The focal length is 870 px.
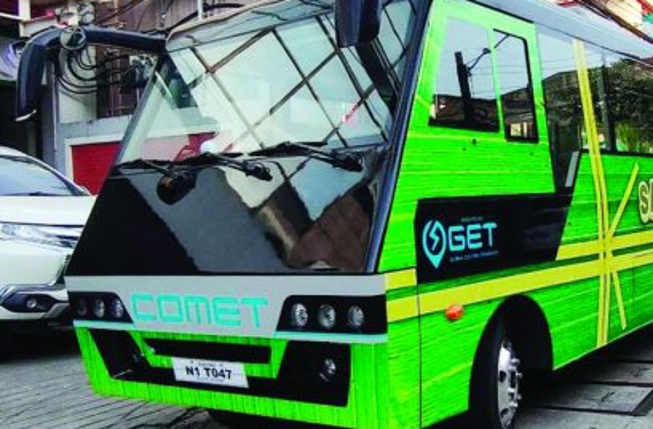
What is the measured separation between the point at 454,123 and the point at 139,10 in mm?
13849

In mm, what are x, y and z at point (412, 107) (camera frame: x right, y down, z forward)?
(406, -505, 4133)

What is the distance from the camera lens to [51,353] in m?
8.01

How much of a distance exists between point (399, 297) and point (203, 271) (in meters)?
0.97

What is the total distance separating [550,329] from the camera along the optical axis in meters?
5.23

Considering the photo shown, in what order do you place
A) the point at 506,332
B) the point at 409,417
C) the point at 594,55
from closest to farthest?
the point at 409,417 < the point at 506,332 < the point at 594,55

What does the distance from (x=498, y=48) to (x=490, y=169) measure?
2.50 ft

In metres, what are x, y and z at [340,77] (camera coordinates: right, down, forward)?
(0.07, -0.70, 4.43)

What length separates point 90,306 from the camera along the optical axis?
4.70 m

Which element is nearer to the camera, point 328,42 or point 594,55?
point 328,42

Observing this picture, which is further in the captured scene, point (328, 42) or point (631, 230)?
point (631, 230)

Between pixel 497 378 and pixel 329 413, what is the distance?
3.69 ft

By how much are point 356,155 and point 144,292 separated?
1301 mm

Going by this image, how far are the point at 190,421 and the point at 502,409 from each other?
212 centimetres

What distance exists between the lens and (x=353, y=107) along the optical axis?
14.2 feet

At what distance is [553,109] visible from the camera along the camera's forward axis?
551cm

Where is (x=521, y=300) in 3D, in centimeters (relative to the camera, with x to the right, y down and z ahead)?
(110, 49, 499)

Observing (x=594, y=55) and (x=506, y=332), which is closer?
(x=506, y=332)

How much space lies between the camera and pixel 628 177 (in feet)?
21.6

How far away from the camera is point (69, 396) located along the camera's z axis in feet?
20.9

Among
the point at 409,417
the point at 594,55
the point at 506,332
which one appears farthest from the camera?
the point at 594,55

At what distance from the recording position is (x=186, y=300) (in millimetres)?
4258

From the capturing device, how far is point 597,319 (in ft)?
19.7
